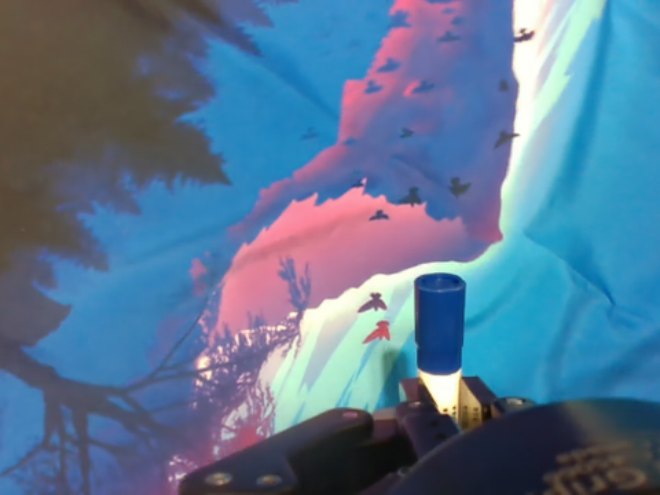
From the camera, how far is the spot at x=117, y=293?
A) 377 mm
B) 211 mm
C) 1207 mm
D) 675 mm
A) 377 mm
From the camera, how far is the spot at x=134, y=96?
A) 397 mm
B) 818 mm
A) 397 mm
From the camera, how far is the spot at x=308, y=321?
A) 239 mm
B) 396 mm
B) 396 mm
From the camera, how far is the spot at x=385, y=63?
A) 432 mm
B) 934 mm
A) 432 mm
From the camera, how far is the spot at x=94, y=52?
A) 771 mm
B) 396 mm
B) 396 mm
